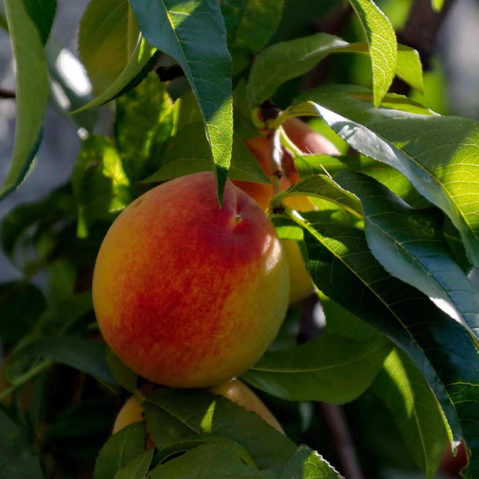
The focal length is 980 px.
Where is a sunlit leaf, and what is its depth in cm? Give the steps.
Location: (320, 369)
Edge pixels: (244, 379), (383, 359)
Span in pixels = sqrt((383 - 244)**2 + (379 - 359)**2) = 140 px
Real span ~ 5.3 cm
Distance from the camera = focal length * real span / span in pixels = 980 * 5.3 / 140 = 37.1 cm
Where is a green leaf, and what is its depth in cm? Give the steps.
Location: (213, 419)
Edge pixels: (142, 404), (293, 446)
Span in pixels = sqrt((293 - 142)**2 + (446 - 404)**2) = 157 px
Real span ~ 5.3 cm
Distance from the camera = focal length * real span / span in pixels = 980 * 5.3 / 157 = 33.1 cm
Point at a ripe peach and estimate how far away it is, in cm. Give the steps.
Location: (191, 283)
Edge pixels: (175, 386), (207, 172)
Span in pixels = sqrt((207 - 175)**2 + (386 - 172)**2) = 216 px
Real span ~ 7.1 cm
Distance from the camera = focal length * real span / span in pixels = 980 * 7.1 / 216 = 32.2 cm
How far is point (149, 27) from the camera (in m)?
0.290
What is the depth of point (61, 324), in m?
0.435
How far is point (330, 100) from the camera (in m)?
0.339
